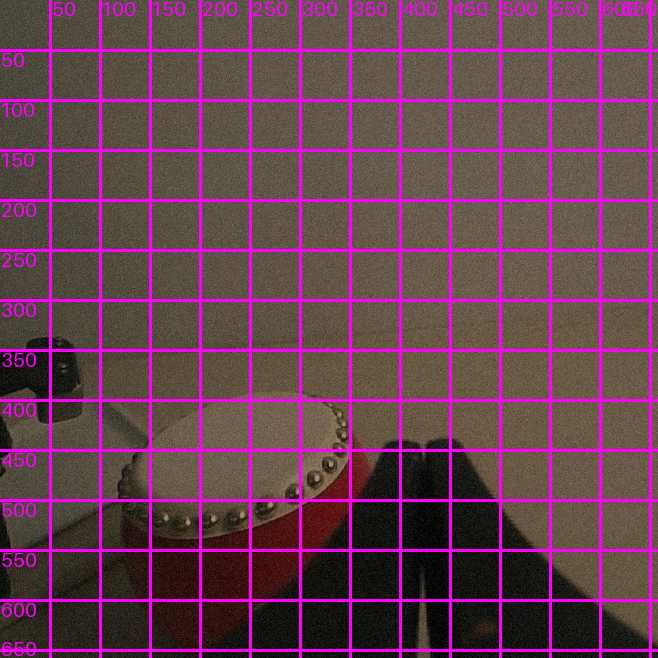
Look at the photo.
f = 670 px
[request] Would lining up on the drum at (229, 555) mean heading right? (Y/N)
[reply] N
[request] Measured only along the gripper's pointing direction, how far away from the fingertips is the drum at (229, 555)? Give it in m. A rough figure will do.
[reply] I'd say 0.15 meters.
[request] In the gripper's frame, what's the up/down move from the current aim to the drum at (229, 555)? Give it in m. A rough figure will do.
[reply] Around 0.14 meters down, I think.
